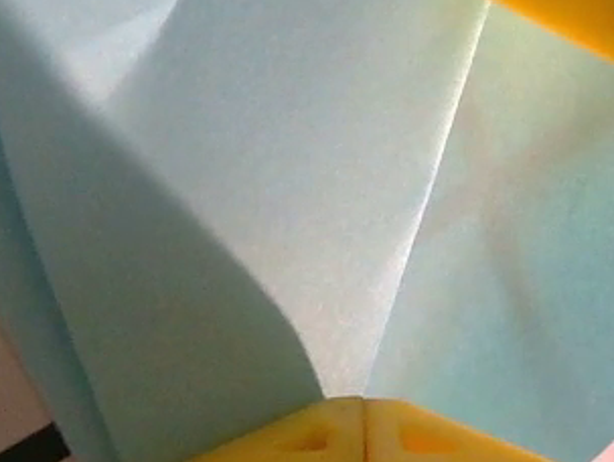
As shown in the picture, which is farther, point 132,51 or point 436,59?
point 436,59

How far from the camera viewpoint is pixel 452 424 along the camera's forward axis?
0.282ft

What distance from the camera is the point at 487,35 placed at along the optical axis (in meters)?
0.101

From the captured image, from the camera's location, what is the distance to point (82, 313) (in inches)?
3.06

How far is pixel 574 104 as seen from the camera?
11.2 centimetres

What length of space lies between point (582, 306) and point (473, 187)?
31 millimetres

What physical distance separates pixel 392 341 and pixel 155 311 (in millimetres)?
32

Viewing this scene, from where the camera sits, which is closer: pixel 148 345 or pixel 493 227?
pixel 148 345

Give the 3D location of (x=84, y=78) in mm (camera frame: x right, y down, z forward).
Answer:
(-21, -14, 74)

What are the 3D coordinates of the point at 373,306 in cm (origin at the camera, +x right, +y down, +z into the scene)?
(0.8, 0.9, 9.7)

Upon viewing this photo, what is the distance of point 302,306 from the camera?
0.301 feet

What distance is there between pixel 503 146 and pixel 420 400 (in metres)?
0.035

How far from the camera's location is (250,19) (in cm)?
8.2

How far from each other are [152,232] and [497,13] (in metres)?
0.053

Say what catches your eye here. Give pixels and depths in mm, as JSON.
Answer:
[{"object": "paper", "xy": [248, 65], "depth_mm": 83}]

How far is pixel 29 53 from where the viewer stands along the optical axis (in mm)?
71

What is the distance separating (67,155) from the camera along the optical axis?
0.074m
